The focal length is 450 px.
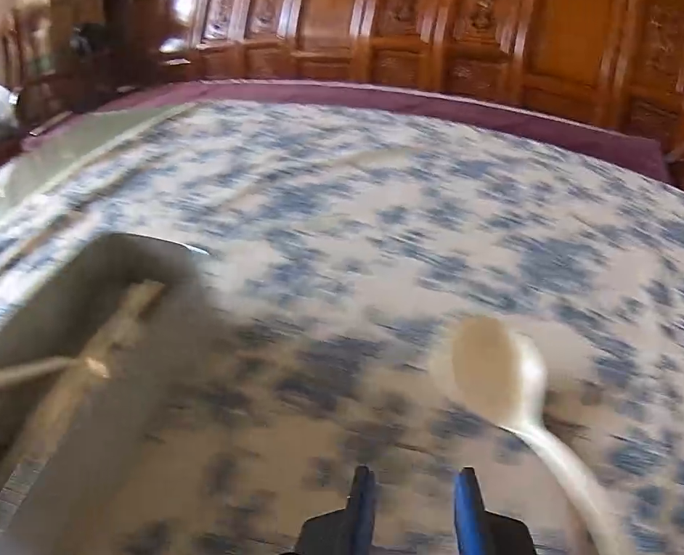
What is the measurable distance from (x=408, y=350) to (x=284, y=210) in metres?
0.198

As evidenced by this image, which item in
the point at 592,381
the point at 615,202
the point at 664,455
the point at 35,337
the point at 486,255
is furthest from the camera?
the point at 615,202

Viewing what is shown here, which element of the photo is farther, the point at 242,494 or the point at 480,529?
the point at 242,494

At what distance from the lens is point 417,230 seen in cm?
36.3

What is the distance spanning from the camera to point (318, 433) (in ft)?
0.713

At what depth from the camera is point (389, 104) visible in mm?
1069

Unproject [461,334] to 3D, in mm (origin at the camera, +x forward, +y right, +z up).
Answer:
(233, 64, -30)

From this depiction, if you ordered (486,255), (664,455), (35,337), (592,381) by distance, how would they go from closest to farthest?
(664,455) < (592,381) < (35,337) < (486,255)

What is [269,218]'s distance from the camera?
39.1 centimetres

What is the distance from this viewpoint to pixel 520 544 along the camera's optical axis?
0.075 meters

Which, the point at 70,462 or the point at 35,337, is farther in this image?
the point at 35,337

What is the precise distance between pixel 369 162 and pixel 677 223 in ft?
1.135

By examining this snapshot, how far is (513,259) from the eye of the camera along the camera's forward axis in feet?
1.075

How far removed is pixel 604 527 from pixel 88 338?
1.122 ft

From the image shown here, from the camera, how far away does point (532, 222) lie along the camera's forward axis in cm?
37.4

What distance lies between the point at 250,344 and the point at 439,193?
239mm

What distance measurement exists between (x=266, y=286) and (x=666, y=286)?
320 mm

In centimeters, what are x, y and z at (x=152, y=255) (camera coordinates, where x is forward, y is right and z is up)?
(28.5, -12.8, 2.0)

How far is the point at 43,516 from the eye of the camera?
5.93 inches

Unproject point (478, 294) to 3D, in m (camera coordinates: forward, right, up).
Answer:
(0.295, 0.093, -0.010)

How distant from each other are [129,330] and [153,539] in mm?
137

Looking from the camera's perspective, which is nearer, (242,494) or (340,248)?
(242,494)

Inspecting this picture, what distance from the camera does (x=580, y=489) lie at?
176mm
